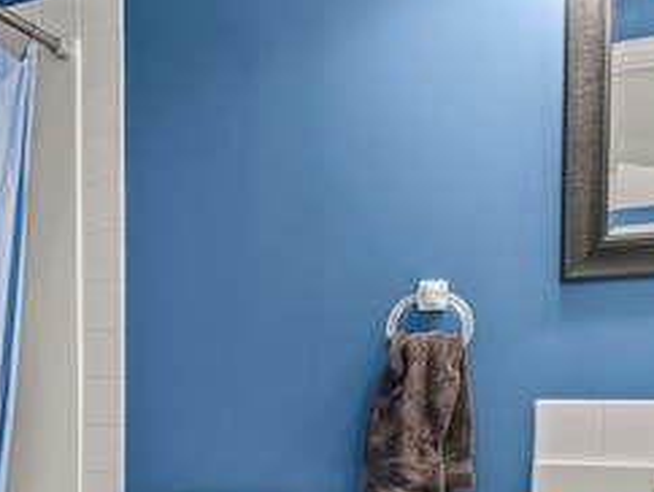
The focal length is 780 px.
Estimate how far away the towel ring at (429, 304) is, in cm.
145.4
